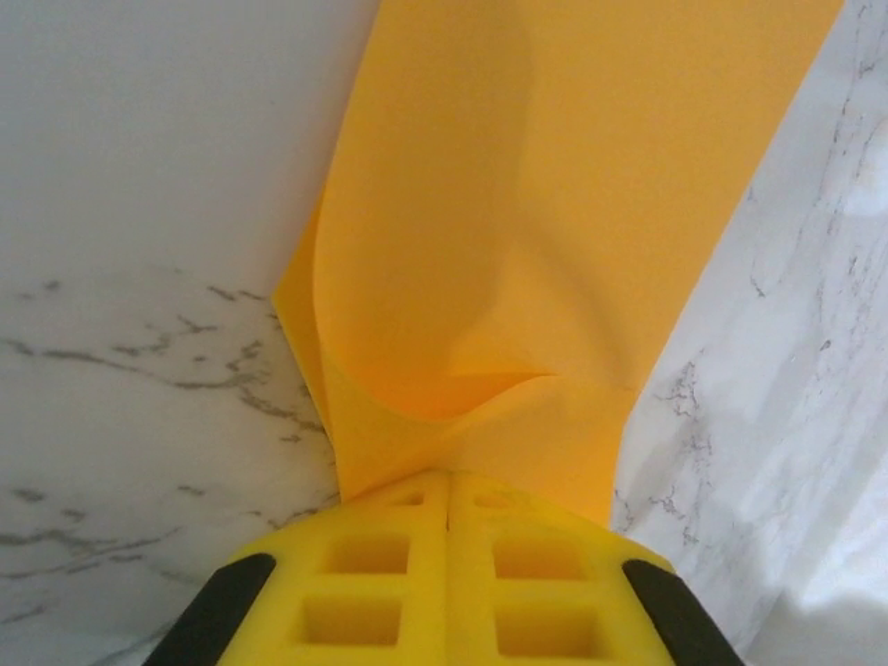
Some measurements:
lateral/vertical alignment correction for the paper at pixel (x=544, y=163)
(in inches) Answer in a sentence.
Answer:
Pointing the fingers straight at the paper at pixel (x=544, y=163) calls for a shift of 0.5 inches to the right and 2.2 inches up.
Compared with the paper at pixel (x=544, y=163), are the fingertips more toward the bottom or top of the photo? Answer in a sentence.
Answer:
The fingertips are closer to the bottom edge than the paper at pixel (x=544, y=163).
